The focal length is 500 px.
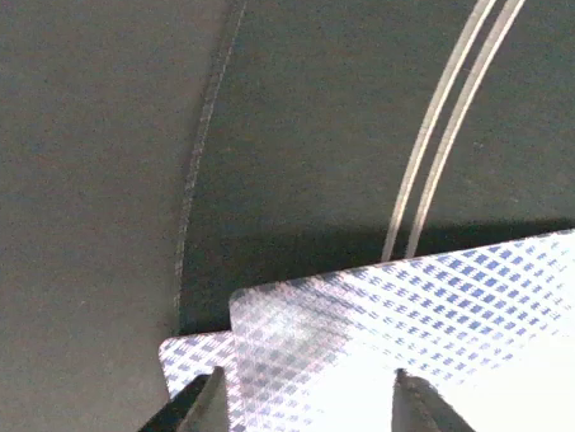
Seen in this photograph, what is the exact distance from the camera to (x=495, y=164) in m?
0.109

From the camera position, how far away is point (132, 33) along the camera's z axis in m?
0.101

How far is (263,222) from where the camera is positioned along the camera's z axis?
0.358ft

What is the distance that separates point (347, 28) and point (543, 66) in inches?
1.70

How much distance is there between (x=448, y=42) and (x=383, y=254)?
0.047 meters

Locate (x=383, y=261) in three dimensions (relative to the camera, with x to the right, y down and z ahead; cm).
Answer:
(2.2, 1.0, 11.3)

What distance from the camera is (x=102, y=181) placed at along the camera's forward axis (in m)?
0.107

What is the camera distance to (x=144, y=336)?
11.6 centimetres

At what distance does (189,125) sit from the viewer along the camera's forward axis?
0.105 meters

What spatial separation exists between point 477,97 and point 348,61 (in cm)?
2.9

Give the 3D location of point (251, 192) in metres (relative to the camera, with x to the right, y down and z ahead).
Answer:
(-0.008, -0.005, 0.107)

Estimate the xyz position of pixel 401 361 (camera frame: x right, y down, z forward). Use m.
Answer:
(0.025, 0.032, 0.110)

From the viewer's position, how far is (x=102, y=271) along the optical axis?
0.367 ft

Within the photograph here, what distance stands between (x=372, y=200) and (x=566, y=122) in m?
0.046

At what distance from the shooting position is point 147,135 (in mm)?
105

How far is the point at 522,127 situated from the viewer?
10.7cm

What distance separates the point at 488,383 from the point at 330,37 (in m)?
0.085

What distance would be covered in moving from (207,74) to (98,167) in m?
0.030
